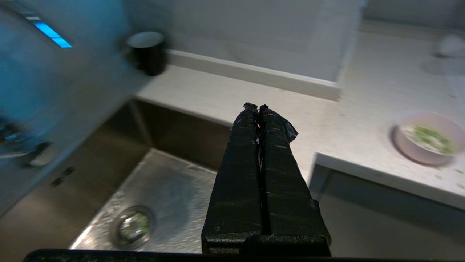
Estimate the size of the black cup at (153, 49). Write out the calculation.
Real span ≈ 8.8 cm
Edge pixels: (137, 59), (165, 43)
Apparent span = √((165 − 137)² + (59 − 43)²) = 32 px
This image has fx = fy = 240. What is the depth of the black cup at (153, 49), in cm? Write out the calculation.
Distance from the camera = focal length × real span ÷ apparent span = 240 × 8.8 ÷ 32 = 66.0 cm
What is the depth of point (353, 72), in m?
0.668
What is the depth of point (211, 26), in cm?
59.9
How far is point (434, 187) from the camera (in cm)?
43.1
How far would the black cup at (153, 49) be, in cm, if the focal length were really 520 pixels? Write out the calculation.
Distance from the camera = focal length × real span ÷ apparent span = 520 × 8.8 ÷ 32 = 143.0 cm
